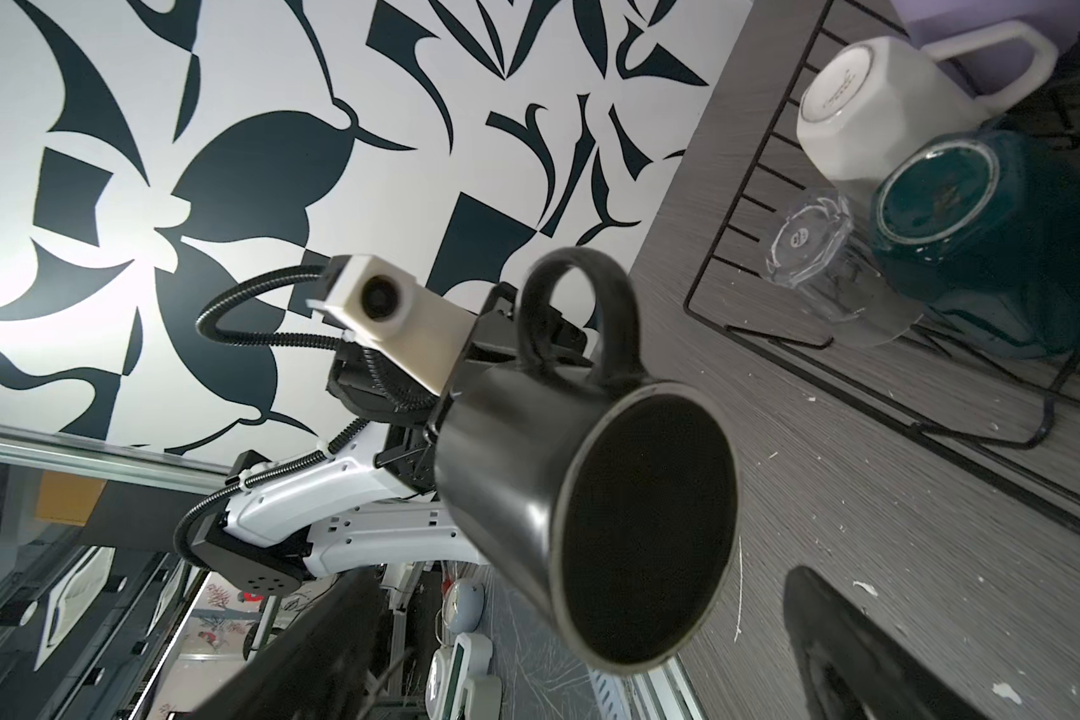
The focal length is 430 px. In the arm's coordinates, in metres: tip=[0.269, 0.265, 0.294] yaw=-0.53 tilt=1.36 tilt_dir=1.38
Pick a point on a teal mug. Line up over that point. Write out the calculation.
Teal mug: at (979, 235)
Spot straight below the gripper: (1075, 672)
Gap right in the picture ≈ 0.085 m (as if seen from straight overhead; perspective puts the point's pixel left of the landing spot)
Gap up in the picture ≈ 0.123 m
Picture right, in the arm's axes = (cos(yaw), sin(yaw)) = (cos(-0.53), sin(-0.53)) = (0.863, -0.506)
Picture up, in the arm's axes = (-sin(yaw), cos(yaw)) = (0.506, 0.863)
Move = gap right × picture right + gap up × picture up = 0.085 × (0.863, -0.506) + 0.123 × (0.506, 0.863) = (0.136, 0.063) m
Target = tip + move = (0.269, 0.265) + (0.136, 0.063) = (0.405, 0.328) m
Distance to move = √(0.136² + 0.063²) = 0.150 m
Lined up before the move (within 0.02 m)? 0.150 ≥ 0.02, so no
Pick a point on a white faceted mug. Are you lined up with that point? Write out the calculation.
White faceted mug: at (878, 115)
Spot straight below the gripper: (1075, 672)
Gap right in the picture ≈ 0.087 m (as if seen from straight overhead; perspective puts the point's pixel left of the landing spot)
Gap up in the picture ≈ 0.225 m
Picture right, in the arm's axes = (cos(yaw), sin(yaw)) = (cos(-0.53), sin(-0.53)) = (0.863, -0.506)
Picture up, in the arm's axes = (-sin(yaw), cos(yaw)) = (0.506, 0.863)
Move = gap right × picture right + gap up × picture up = 0.087 × (0.863, -0.506) + 0.225 × (0.506, 0.863) = (0.189, 0.150) m
Target = tip + move = (0.269, 0.265) + (0.189, 0.150) = (0.458, 0.415) m
Distance to move = √(0.189² + 0.150²) = 0.241 m
Lined up (within 0.02 m)? 0.241 ≥ 0.02, so no
